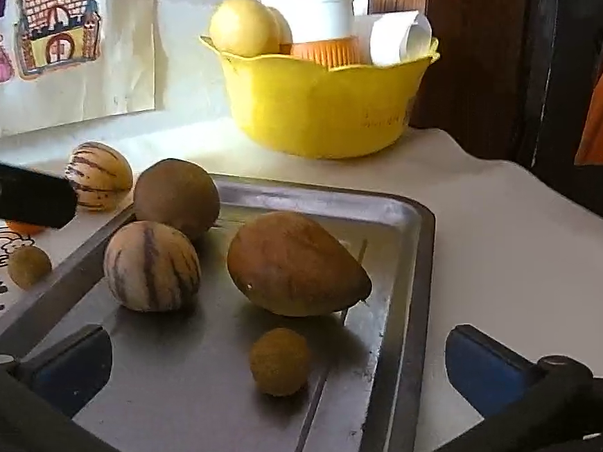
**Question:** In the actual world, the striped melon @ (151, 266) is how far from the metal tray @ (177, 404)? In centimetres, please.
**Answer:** 7.1 centimetres

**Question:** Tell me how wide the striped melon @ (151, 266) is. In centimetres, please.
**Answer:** 5.0 centimetres

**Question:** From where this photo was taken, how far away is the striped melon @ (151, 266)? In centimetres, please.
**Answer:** 25.1 centimetres

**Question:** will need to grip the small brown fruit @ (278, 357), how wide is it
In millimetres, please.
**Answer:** 25 millimetres

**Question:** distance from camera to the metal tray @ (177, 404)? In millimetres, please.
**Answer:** 211 millimetres

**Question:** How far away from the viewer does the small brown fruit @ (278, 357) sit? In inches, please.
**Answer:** 8.3 inches

